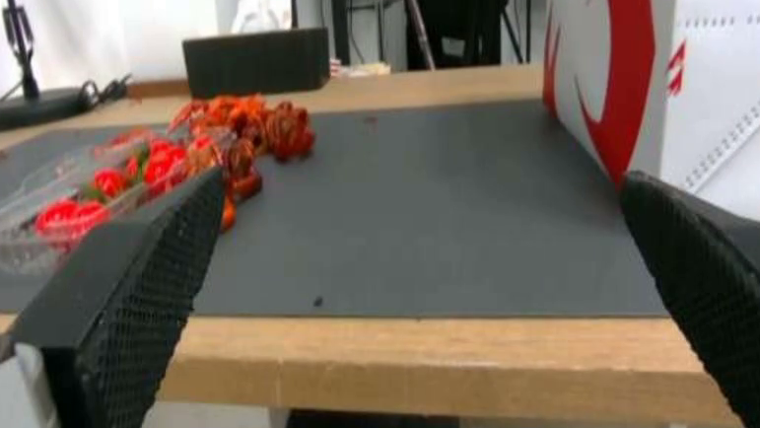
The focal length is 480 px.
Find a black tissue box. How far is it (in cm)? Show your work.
Pixel: (278, 61)
Endpoints: (186, 69), (329, 57)
Apparent span = √((329 - 186)² + (69 - 57)²) = 144 px
Actual span ≈ 23.7 cm
Distance = focal length × actual span / apparent span = 480 × 23.7 / 144 = 79.0 cm
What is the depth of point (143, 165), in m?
0.406
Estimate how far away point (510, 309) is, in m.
0.247
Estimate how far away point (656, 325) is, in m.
0.224
